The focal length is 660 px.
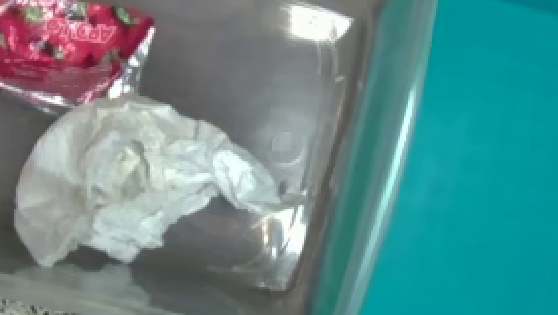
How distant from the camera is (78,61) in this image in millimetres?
344

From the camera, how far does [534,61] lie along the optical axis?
38.7 cm

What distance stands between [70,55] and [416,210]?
20.3 centimetres

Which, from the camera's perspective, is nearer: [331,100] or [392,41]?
[392,41]

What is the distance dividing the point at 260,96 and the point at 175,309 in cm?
13.4

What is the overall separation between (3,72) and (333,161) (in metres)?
0.173

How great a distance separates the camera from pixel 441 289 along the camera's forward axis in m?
0.374

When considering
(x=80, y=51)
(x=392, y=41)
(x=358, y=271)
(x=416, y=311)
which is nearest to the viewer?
(x=358, y=271)

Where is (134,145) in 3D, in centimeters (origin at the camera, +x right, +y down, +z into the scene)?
(-6.9, -0.5, 32.8)

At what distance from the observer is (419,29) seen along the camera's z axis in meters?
0.278

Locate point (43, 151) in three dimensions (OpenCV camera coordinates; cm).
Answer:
(-10.7, -0.2, 31.3)

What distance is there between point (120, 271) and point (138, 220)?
0.030 m

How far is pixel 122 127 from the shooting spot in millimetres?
318

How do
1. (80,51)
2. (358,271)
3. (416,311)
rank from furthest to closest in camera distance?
(416,311) → (80,51) → (358,271)

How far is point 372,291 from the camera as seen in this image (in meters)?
0.371

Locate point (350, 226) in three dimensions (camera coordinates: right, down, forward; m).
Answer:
(0.033, 0.032, 0.299)

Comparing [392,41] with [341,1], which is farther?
[341,1]

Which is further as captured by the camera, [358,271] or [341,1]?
[341,1]

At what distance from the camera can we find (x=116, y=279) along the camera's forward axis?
33.1 centimetres

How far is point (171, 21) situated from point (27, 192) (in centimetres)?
12.0

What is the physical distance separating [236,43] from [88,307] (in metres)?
0.171

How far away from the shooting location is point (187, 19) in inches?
14.66

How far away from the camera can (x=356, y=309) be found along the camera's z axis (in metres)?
0.267
